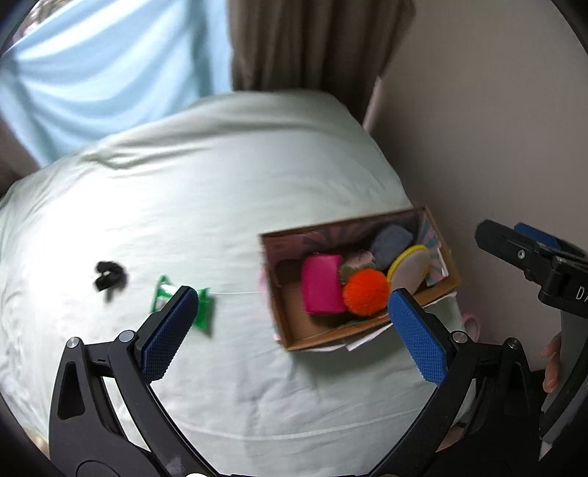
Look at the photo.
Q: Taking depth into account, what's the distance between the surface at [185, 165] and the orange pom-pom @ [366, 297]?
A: Around 48.8 centimeters
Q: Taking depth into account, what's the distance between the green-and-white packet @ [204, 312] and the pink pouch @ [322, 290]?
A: Around 19.9 centimeters
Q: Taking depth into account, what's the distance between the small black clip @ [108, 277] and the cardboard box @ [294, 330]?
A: Around 37.1 centimeters
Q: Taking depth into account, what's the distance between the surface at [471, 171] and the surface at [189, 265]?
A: Around 66.3 centimeters
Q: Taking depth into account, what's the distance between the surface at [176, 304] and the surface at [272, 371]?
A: Around 28.8 centimeters
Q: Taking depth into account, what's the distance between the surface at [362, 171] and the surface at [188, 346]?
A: Around 52.3 centimeters
